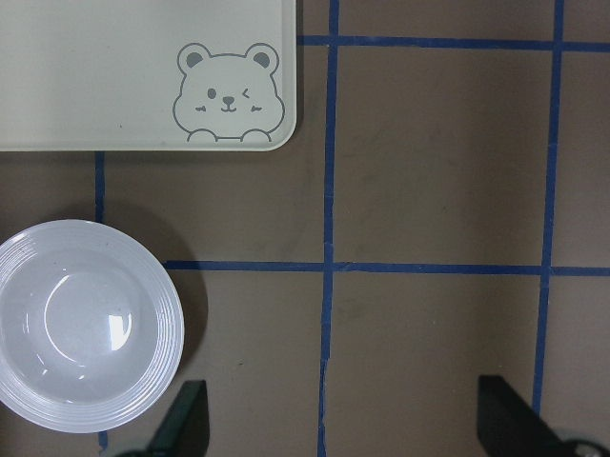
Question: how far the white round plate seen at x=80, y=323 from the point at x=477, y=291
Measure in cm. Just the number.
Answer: 43.2

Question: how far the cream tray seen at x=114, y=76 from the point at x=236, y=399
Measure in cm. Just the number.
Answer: 37.0

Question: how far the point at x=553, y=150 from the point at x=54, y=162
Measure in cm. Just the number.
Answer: 53.0

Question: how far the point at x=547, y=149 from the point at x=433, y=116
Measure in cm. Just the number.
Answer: 12.8

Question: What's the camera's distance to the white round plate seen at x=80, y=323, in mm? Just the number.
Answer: 473

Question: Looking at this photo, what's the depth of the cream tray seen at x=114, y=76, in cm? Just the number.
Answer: 45.6

